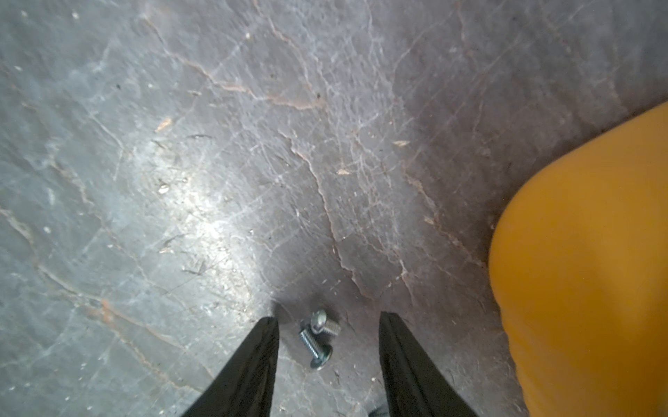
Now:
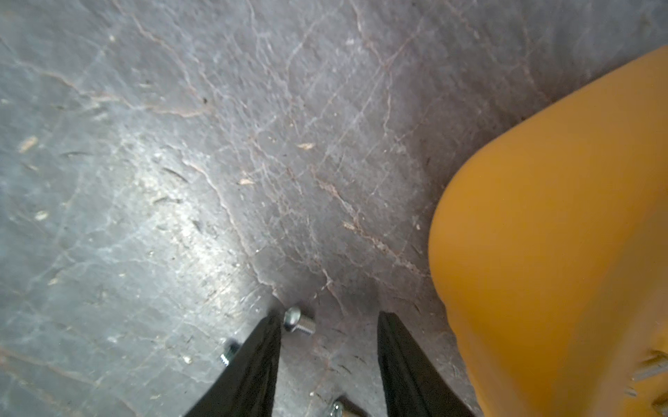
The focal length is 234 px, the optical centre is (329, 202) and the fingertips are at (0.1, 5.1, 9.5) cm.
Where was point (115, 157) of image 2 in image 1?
[234, 141]
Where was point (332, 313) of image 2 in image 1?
[402, 303]
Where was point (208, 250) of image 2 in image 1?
[300, 233]
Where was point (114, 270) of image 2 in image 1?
[218, 244]
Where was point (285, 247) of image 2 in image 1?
[369, 236]
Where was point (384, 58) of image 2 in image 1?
[481, 67]
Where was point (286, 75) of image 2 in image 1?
[392, 77]
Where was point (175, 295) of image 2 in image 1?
[266, 273]
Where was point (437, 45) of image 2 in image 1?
[531, 57]
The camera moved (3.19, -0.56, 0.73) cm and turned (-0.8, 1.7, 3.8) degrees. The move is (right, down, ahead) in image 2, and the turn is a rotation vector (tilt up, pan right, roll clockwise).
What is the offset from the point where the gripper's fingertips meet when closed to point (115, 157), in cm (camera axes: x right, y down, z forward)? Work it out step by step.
In image 1: (234, 141)
Lens distortion: small
With the camera's turn undone = (234, 141) rotated by (0.8, -1.7, -3.8) degrees = (221, 143)
Shift in x = 221 - 115 = 106 px
Pixels from centre = 221 - 329 = -108 px
Depth = (focal length * move right - pixels from centre * move ahead) / shift = (234 * 3.19 - (-108) * 0.73) / 106 = (746.46 - (-78.84)) / 106 = 825.3 / 106 = 7.8 cm
Right of the camera = (x - centre x) * depth / focal length = (115 - 329) * 7.8 / 234 = -7.1 cm
Down from the camera = (y - centre y) * depth / focal length = (157 - 202) * 7.8 / 234 = -1.5 cm
Offset = (right, down, depth) - fingertips = (-7.1, -1.5, 7.8) - (0.1, 5.1, 9.5) = (-7.2, -6.6, -1.7) cm
Would the fingertips close on that exact spot? no
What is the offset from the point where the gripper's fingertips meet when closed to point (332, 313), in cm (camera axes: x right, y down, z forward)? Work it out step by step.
In image 1: (402, 303)
Lens distortion: small
With the camera's turn undone = (402, 303) rotated by (0.8, -1.7, -3.8) degrees = (400, 294)
Shift in x = 400 - 332 = 68 px
Pixels from centre = 400 - 329 = 71 px
Depth = (focal length * move right - pixels from centre * move ahead) / shift = (234 * 3.19 - 71 * 0.73) / 68 = (746.46 - 51.83) / 68 = 694.63 / 68 = 10.2 cm
Right of the camera ≈ 0.1 cm
Down from the camera ≈ 4.6 cm
Offset = (right, down, depth) - fingertips = (0.1, 4.6, 10.2) - (0.1, 5.1, 9.5) = (0.0, -0.5, 0.7) cm
Would the fingertips close on that exact spot? maybe
